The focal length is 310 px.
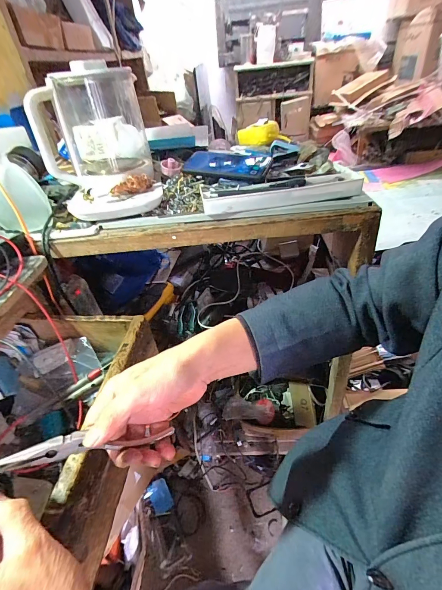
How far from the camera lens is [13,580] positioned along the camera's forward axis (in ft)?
0.68

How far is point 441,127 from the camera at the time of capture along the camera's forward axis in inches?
77.05

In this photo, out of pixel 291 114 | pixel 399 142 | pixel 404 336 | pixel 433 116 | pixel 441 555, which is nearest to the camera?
pixel 441 555

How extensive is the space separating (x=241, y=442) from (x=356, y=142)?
2175 millimetres

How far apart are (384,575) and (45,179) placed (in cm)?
80.2

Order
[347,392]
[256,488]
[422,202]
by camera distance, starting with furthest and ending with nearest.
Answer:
[422,202], [256,488], [347,392]

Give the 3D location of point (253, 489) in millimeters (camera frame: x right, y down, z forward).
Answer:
(100, 596, 937)

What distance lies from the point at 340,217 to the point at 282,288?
1.089 feet

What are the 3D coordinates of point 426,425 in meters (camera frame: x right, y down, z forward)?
(0.156, 0.099, 0.232)

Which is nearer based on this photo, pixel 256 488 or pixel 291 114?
pixel 256 488

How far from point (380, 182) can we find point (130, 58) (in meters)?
1.54

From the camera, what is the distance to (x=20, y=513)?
9.40 inches

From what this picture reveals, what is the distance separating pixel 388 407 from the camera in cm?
43.1

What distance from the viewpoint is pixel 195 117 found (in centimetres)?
198.4

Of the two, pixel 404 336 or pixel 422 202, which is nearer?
pixel 404 336

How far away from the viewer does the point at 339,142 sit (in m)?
2.22

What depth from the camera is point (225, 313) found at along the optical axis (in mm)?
855

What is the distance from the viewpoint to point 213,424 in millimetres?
998

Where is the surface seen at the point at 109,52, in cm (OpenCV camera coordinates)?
(-46.0, -99.6, 125.6)

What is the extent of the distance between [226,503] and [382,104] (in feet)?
8.38

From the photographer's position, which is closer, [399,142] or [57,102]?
[57,102]

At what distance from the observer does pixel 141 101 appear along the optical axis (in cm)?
154.8

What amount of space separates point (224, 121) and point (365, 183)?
3.729 ft
